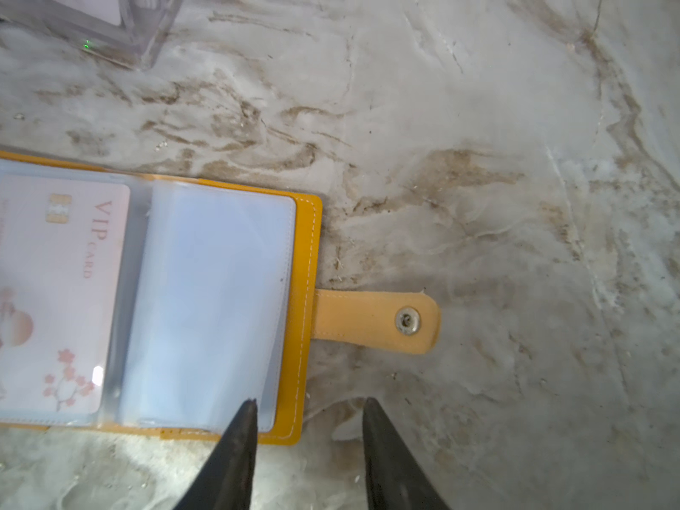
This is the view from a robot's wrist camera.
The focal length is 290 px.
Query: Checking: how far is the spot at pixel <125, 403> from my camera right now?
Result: 10.5 cm
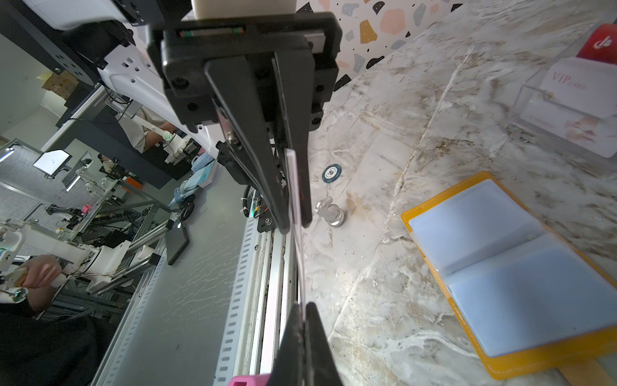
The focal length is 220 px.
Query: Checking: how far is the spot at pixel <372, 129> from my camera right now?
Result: 40.5 cm
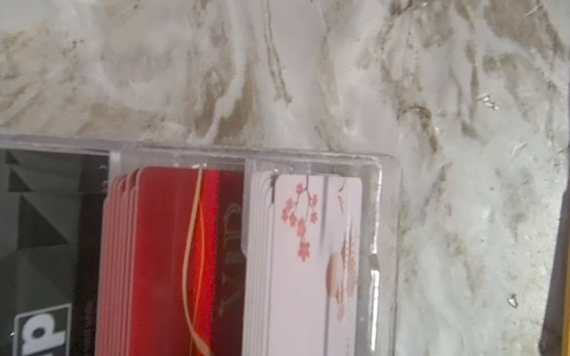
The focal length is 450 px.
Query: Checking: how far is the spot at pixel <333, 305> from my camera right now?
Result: 13.6 cm
